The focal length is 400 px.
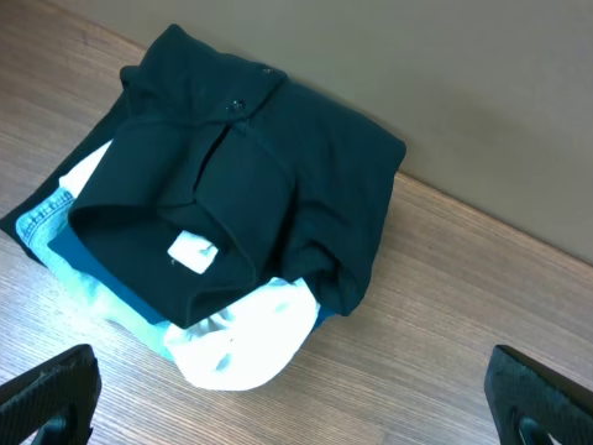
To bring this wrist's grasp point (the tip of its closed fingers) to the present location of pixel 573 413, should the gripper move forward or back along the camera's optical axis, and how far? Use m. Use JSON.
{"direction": "back", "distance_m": 0.029}

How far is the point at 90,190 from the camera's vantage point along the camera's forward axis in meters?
0.269

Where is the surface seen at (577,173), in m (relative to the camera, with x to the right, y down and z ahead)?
(0.276, -0.048, 0.390)

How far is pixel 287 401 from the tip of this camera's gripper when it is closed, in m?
0.324

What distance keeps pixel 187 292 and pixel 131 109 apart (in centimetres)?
13.8

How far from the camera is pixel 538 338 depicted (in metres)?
0.463

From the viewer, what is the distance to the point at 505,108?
0.358 meters

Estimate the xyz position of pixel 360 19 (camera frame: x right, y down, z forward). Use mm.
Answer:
(54, -172, 339)

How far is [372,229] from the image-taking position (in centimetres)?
29.8

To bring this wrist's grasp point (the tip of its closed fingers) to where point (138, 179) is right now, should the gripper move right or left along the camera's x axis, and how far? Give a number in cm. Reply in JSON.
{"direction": "left", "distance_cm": 10.7}

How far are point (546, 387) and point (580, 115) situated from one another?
34.5 cm

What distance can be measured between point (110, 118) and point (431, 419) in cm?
46.4

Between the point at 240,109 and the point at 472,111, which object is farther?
the point at 472,111

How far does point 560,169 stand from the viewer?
396 millimetres

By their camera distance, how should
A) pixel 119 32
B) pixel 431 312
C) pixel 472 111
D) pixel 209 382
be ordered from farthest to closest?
pixel 119 32 > pixel 431 312 > pixel 472 111 > pixel 209 382

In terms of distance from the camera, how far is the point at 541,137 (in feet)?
1.214

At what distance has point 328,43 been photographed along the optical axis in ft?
1.235

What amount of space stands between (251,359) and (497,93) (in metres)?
0.302

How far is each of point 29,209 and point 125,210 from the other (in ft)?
0.601

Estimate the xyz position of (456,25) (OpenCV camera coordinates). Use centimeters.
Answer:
(12.4, -15.3, 30.9)

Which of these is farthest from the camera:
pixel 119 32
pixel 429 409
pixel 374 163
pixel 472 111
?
pixel 119 32

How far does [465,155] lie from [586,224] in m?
0.165

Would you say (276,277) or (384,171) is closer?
(276,277)

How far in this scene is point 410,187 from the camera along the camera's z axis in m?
0.501

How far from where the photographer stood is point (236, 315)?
286 millimetres

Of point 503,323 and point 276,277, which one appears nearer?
point 276,277

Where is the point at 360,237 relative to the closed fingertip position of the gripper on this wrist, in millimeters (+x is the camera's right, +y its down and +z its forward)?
(47, -23, 193)
